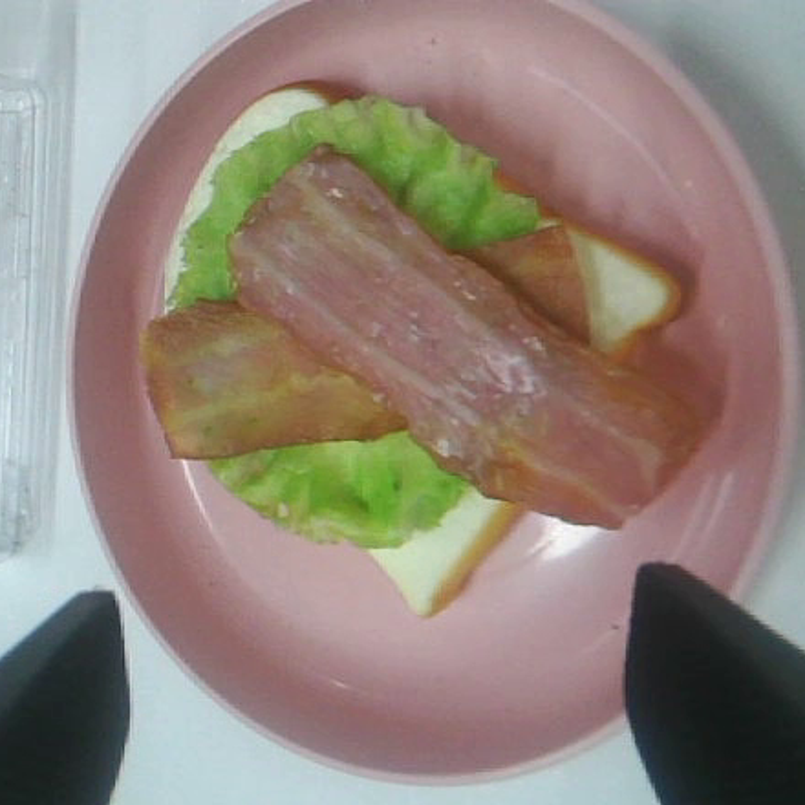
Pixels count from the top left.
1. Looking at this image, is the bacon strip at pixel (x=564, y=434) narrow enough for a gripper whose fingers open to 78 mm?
Yes.
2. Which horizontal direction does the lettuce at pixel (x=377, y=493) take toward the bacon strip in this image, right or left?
right
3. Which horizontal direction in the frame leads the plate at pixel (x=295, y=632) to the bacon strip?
right
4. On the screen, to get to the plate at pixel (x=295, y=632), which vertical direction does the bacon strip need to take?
down
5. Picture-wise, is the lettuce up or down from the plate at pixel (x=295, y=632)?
up
